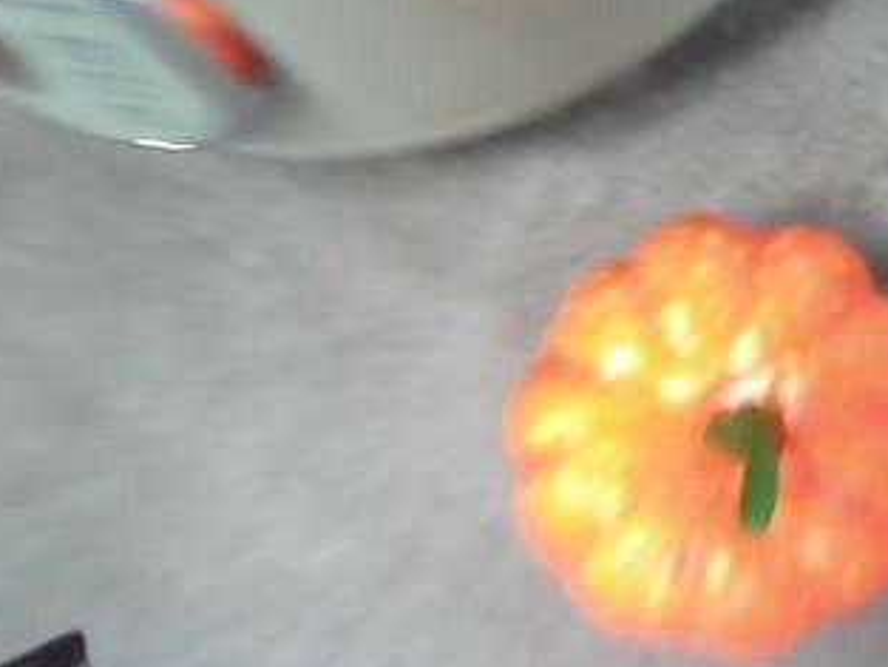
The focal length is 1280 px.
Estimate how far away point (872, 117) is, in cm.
27.7
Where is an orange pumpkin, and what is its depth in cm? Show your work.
Position in the image: (730, 447)
Edges: (579, 282), (875, 592)
Size in pixels = √((875 − 579)² + (592 − 282)²) = 429 px
True size ≈ 7.7 cm
Depth = focal length × true size / size in pixels = 1280 × 7.7 / 429 = 23.0 cm
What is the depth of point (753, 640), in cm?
22.5
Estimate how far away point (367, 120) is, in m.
0.251
